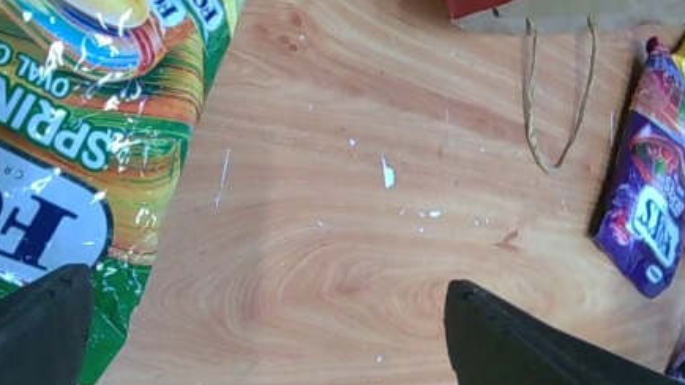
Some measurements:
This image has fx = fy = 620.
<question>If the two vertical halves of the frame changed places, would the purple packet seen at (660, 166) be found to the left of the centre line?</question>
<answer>yes</answer>
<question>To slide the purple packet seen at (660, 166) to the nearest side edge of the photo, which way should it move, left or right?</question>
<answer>right</answer>
